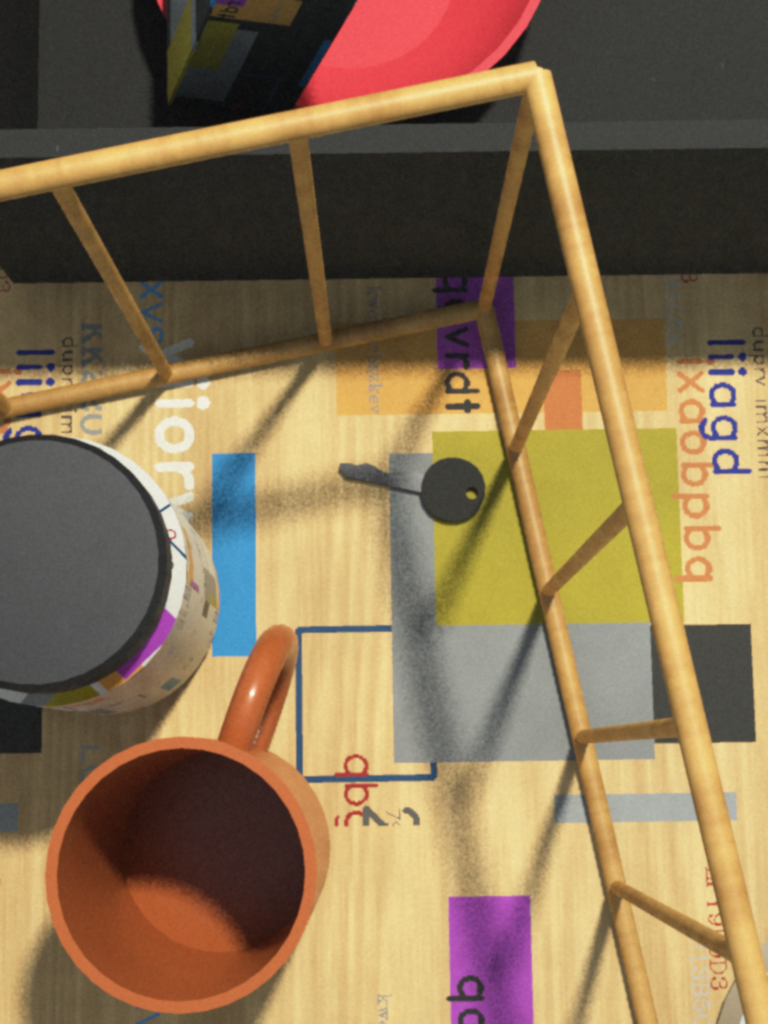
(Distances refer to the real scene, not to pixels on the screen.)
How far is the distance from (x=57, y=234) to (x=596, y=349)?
22.0 centimetres

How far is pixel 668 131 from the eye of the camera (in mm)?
453

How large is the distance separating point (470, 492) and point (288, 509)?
0.061 m

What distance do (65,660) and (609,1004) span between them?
22.0 cm

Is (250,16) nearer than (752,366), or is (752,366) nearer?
(250,16)

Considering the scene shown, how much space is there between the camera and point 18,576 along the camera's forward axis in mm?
436

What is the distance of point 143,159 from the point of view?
367mm

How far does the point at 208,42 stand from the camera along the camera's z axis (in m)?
0.480

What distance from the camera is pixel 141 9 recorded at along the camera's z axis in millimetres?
581

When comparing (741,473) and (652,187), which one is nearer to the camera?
(652,187)

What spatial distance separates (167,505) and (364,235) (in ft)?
0.388

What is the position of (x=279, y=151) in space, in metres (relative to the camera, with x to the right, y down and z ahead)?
(-0.028, -0.096, 0.452)

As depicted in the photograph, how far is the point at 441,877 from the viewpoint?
1.782 ft

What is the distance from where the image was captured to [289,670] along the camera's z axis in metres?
0.511

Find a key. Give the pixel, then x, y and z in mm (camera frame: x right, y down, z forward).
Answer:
(432, 485), at (16, -9, 558)

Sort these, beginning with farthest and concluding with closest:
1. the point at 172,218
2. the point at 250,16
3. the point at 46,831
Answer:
the point at 46,831 > the point at 172,218 > the point at 250,16

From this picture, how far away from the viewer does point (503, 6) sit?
0.559m

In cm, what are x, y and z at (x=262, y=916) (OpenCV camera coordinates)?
(-3.9, 12.9, 53.8)
